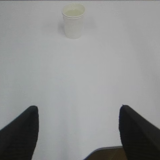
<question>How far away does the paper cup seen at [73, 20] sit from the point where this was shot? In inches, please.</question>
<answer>18.2</answer>
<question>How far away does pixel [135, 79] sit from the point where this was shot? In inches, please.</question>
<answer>17.2</answer>
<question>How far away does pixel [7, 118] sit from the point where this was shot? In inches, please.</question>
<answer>14.0</answer>
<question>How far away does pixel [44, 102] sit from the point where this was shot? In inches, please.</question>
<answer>15.1</answer>
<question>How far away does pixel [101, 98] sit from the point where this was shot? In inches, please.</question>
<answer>15.6</answer>
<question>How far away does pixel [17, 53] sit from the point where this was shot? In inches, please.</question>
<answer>18.6</answer>
